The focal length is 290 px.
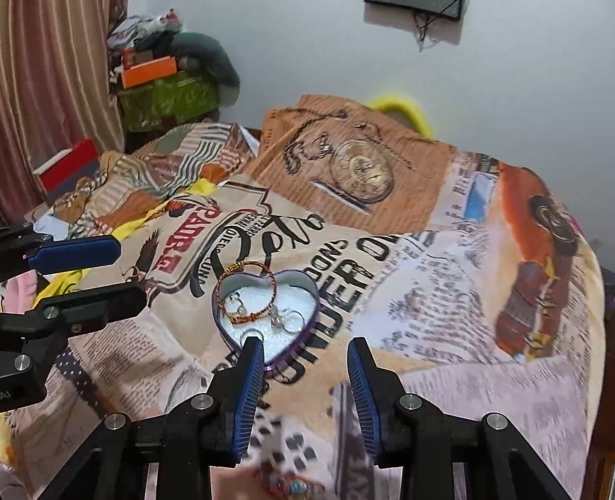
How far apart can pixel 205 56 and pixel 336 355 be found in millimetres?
1565

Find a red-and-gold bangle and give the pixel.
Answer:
(248, 316)

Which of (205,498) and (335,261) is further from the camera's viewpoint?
(335,261)

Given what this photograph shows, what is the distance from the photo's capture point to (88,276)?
35.9cm

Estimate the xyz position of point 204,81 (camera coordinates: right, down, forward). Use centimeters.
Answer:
(-56.6, -96.2, 138.0)

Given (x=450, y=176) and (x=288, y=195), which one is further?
(x=450, y=176)

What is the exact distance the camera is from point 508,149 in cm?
103.8

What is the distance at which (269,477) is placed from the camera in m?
0.149

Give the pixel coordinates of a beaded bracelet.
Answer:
[295, 485]

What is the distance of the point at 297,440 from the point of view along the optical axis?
0.558 ft

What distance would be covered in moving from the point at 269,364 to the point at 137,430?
0.168m

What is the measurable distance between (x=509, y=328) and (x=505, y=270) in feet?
0.356

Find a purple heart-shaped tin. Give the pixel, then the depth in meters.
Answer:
[299, 341], 0.244 meters

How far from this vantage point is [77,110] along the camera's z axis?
3.731 feet

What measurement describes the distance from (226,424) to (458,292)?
30.4 centimetres

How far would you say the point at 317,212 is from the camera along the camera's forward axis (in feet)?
1.609

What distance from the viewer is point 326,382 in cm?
22.9

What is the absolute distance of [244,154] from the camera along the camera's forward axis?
929 millimetres

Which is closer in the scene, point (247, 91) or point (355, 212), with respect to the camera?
point (355, 212)

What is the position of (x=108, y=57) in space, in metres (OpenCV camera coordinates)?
(-1.111, -1.136, 1.107)
